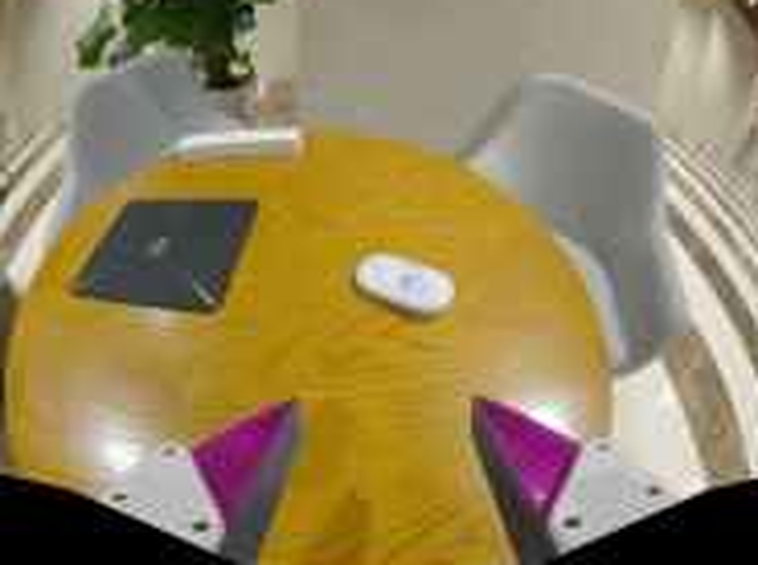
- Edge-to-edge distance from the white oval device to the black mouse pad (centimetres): 14.6
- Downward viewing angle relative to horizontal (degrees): 48
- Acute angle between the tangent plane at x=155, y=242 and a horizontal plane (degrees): 0
